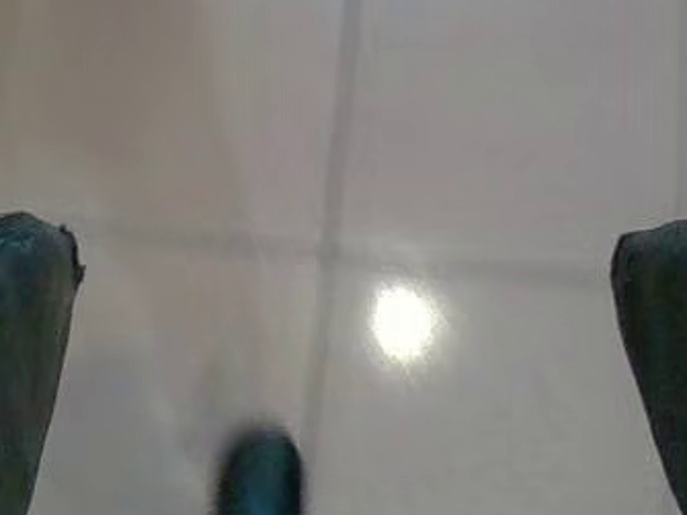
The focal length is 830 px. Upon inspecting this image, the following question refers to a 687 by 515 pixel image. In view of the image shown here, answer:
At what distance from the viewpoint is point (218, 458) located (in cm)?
63.6

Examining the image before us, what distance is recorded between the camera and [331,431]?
0.645 meters

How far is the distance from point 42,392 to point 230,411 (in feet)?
1.857

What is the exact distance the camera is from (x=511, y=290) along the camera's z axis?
66.9 centimetres

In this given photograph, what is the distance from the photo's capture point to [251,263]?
659mm

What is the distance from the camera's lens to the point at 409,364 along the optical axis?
0.656 m

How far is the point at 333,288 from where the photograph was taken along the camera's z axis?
0.660 m

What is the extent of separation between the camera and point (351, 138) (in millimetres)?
679

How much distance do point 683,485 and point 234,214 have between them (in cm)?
59.4

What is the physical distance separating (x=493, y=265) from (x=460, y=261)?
1.04 inches

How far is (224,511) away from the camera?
2.044ft

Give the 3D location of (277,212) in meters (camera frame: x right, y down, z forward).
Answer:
(-0.054, -0.037, 0.666)

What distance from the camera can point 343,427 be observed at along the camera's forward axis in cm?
64.6

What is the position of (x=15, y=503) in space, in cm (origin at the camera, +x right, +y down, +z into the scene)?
(-3.3, 2.4, 8.2)

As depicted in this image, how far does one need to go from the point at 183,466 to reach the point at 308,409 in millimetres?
104

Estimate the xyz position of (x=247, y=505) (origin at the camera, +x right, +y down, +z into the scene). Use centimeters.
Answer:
(-7.2, 18.2, 62.1)
